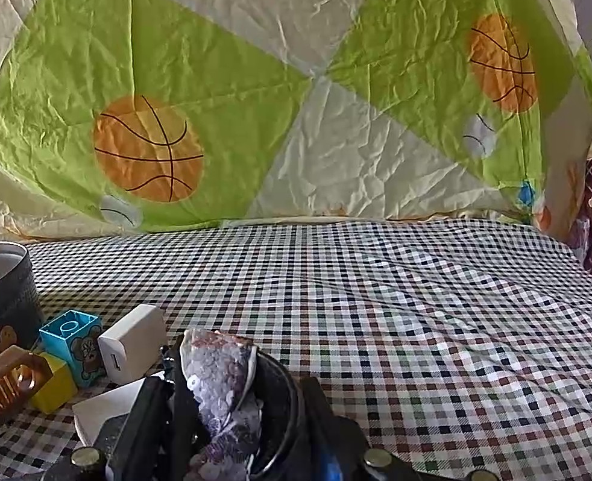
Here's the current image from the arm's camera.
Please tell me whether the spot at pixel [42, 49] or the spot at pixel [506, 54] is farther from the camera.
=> the spot at pixel [506, 54]
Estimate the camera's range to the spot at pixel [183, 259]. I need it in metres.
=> 0.427 m
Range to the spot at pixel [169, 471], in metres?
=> 0.075 m
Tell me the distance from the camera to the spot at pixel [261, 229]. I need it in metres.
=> 0.529 m
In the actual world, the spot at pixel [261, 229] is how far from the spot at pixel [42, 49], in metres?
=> 0.434 m
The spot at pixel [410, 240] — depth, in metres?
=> 0.465 m
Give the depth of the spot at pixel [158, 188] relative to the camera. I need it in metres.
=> 0.495 m
